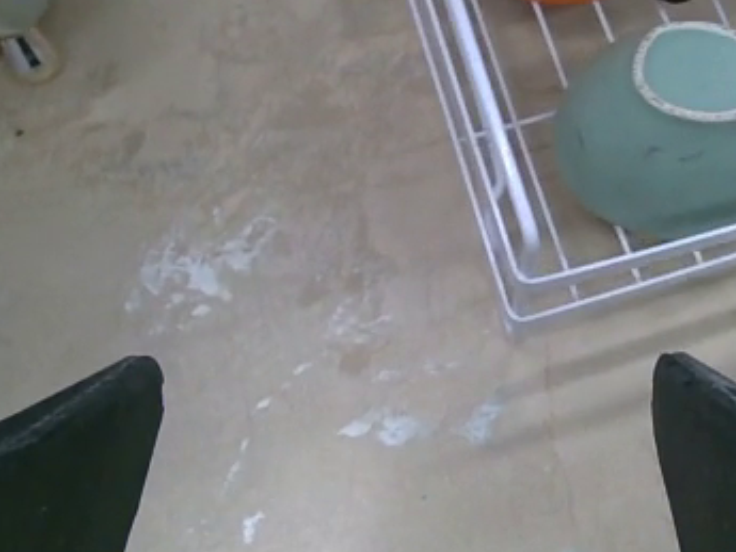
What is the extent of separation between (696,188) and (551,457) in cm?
13.2

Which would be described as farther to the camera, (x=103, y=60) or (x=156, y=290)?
(x=103, y=60)

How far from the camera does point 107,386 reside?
0.13m

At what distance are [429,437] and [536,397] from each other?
0.05 m

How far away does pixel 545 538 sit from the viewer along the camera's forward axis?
0.35m

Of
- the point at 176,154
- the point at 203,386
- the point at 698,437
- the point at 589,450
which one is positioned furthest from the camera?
the point at 176,154

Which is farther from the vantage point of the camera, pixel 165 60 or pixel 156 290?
pixel 165 60

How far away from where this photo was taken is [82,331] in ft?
1.30

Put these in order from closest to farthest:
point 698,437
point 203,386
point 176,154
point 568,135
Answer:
point 698,437 → point 568,135 → point 203,386 → point 176,154

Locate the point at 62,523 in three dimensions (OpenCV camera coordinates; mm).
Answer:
(-40, 33, 116)

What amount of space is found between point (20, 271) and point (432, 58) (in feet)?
0.73

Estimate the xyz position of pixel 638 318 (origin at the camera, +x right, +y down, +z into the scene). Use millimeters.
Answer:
(122, 19, 366)

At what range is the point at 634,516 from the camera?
13.55 inches

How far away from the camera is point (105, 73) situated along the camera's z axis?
43.2cm

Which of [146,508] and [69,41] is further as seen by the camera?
[69,41]

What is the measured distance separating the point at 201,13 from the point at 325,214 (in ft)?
0.43

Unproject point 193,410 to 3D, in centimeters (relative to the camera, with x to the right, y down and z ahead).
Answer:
(-7.6, 5.9, 38.0)

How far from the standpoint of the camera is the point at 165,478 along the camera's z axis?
0.37m

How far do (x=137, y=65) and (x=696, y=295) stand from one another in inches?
11.75

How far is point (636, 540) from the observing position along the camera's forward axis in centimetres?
34.2

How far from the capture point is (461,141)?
39.9 cm

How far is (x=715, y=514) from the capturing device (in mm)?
111

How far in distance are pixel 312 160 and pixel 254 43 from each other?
74mm
